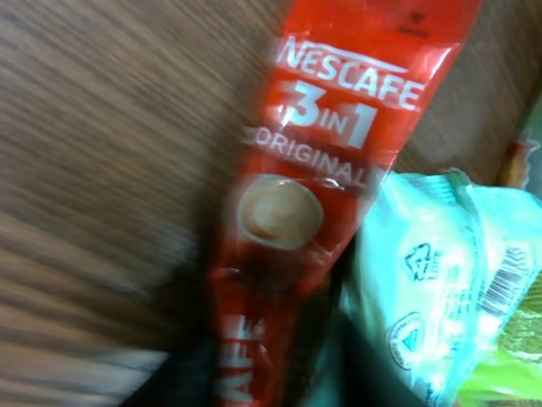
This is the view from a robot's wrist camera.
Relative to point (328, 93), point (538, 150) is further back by 0.056 m.
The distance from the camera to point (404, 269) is 0.088 m.
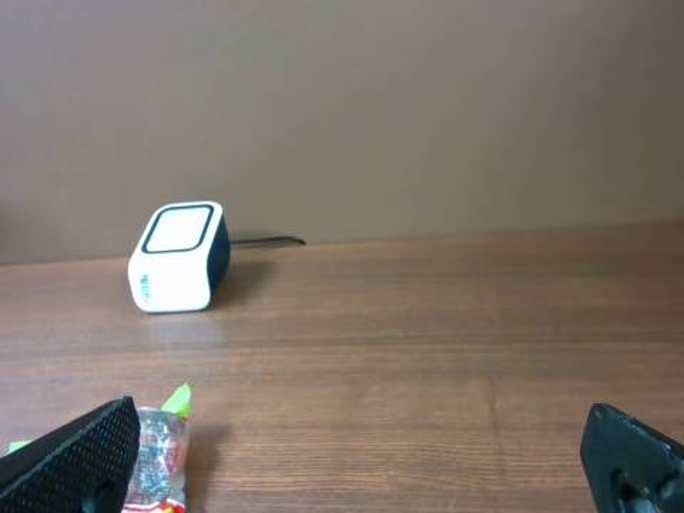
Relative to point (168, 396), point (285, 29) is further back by 0.130 m.
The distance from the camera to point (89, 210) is 0.658 m.
